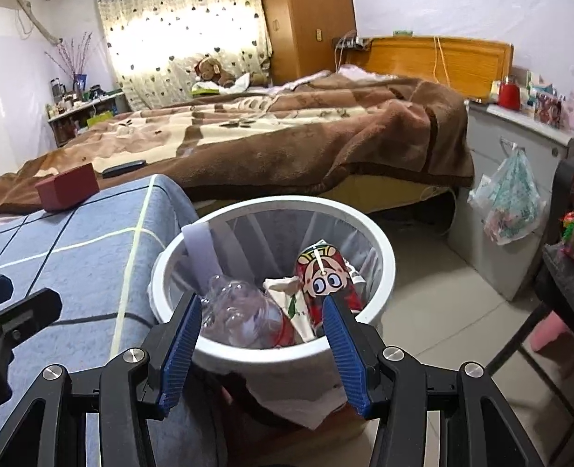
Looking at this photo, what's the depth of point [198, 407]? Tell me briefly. Around 0.25 m.
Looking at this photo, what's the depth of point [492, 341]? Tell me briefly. Around 0.66 m.
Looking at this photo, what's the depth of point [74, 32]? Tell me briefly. Around 1.64 m.
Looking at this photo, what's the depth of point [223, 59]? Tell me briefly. Around 2.30 m.
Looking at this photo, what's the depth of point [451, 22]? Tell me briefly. Around 1.00 m.
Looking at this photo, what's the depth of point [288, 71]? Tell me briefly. Around 2.06 m.
